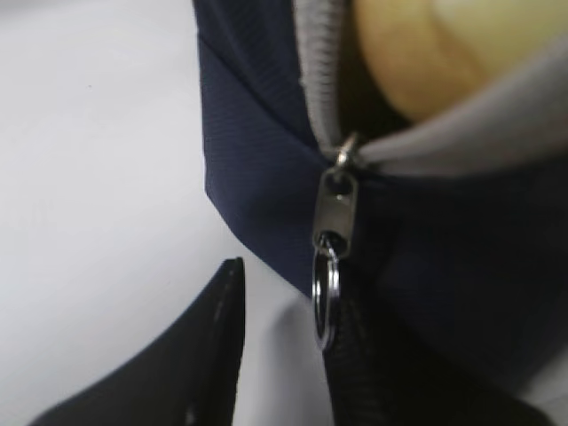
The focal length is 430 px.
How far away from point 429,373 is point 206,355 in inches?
1.43

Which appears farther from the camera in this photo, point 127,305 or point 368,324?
point 127,305

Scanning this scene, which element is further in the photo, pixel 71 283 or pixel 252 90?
pixel 71 283

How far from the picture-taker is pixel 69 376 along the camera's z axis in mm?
158

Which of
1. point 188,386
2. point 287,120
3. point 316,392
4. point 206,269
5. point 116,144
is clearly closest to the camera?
point 188,386

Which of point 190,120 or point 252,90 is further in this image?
point 190,120

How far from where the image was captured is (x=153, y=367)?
70 millimetres

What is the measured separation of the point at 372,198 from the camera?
8.6 cm

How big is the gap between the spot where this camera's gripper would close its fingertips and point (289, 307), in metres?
0.048

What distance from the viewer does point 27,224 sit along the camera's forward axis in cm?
21.0

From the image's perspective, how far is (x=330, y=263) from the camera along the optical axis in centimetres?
10.5

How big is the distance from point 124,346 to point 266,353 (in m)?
0.054

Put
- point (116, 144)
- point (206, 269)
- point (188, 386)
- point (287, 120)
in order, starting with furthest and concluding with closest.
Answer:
point (116, 144)
point (206, 269)
point (287, 120)
point (188, 386)

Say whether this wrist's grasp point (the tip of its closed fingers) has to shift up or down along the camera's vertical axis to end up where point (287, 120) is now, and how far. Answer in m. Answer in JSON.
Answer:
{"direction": "up", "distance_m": 0.041}

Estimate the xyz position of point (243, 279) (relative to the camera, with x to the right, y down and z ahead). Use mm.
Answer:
(-11, 21, 111)

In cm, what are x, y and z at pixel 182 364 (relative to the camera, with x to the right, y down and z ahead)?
(-1.7, 2.7, 7.1)

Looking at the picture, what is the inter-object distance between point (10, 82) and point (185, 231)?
19.6 cm

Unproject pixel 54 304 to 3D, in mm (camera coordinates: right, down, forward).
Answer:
(-94, 44, 178)

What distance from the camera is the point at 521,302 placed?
9.2 centimetres

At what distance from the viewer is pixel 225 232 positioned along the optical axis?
194 mm

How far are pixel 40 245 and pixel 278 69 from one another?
0.169 meters

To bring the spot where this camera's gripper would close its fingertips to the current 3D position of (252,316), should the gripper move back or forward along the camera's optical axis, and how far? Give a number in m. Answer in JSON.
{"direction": "forward", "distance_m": 0.044}

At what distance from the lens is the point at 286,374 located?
15.0 centimetres

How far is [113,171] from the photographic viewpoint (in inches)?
8.94

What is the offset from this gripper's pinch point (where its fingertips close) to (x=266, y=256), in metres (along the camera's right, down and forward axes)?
(-0.005, -0.006, 0.022)

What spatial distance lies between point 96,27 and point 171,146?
167 millimetres

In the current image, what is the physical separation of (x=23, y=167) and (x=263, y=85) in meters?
0.202
